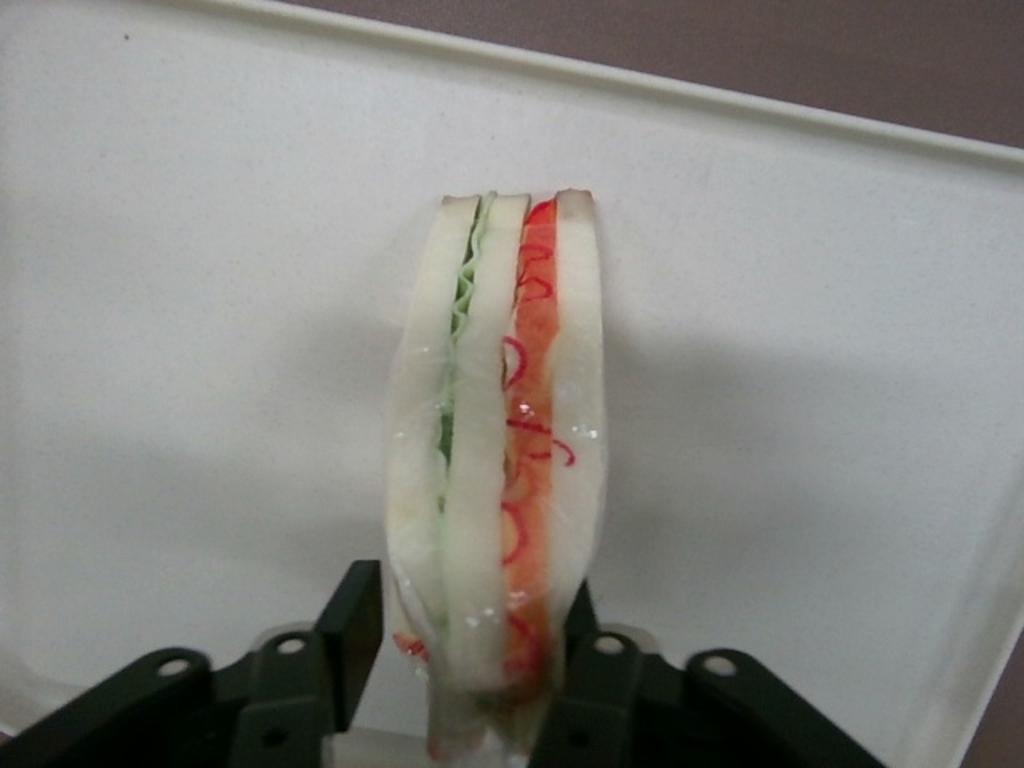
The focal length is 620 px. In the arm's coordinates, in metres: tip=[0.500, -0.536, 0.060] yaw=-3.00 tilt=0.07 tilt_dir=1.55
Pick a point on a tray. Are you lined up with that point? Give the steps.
Tray: at (226, 172)
Spot straight below the gripper: (470, 591)
Offset right in the picture ~ -0.077 m
Offset up in the picture ~ 0.112 m
Picture right, in the arm's axes = (cos(yaw), sin(yaw)) = (cos(-3.00), sin(-3.00)) = (-0.990, -0.141)
Picture up, in the arm's axes = (-sin(yaw), cos(yaw)) = (0.141, -0.990)
Move = offset right * picture right + offset up * picture up = -0.077 * (-0.990, -0.141) + 0.112 * (0.141, -0.990) = (0.092, -0.100) m
Target = tip + move = (0.500, -0.536) + (0.092, -0.100) = (0.592, -0.636) m
Distance to move = sqrt(0.092**2 + (-0.100)**2) = 0.136 m
Lined up (within 0.02 m)? 0.136 >= 0.02, so no
